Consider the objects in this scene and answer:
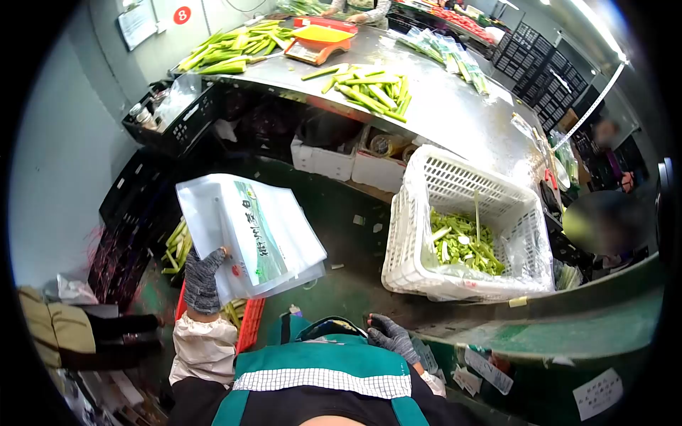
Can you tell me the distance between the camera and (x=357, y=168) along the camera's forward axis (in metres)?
1.187

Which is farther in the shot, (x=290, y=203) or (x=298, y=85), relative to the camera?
(x=298, y=85)

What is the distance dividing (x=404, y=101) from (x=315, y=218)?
0.942 meters

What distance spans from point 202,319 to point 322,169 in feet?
3.504

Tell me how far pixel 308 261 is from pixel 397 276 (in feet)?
0.979

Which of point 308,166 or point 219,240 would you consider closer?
point 219,240

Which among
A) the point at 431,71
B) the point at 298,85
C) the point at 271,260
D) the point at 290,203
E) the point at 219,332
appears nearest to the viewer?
the point at 219,332

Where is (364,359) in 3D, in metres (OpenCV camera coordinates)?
(0.031, 0.195, 0.246)

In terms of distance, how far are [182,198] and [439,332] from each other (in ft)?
2.507

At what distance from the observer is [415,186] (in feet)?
1.852

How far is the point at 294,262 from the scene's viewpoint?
0.397 m

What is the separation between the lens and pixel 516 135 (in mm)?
864

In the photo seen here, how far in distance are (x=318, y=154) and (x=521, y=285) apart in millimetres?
1064

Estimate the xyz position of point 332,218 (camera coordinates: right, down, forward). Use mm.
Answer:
(-58, 24, 1472)

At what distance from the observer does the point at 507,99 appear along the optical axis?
1.028 m

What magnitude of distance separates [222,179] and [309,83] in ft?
2.350

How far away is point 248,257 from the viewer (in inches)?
11.91

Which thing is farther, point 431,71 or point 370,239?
point 370,239

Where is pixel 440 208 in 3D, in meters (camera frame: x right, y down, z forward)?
(0.430, -0.027, 0.876)

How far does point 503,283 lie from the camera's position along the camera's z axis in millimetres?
457

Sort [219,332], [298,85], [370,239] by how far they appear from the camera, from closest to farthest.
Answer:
1. [219,332]
2. [298,85]
3. [370,239]

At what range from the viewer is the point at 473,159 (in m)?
0.732

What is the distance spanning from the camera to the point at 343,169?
120.6 cm
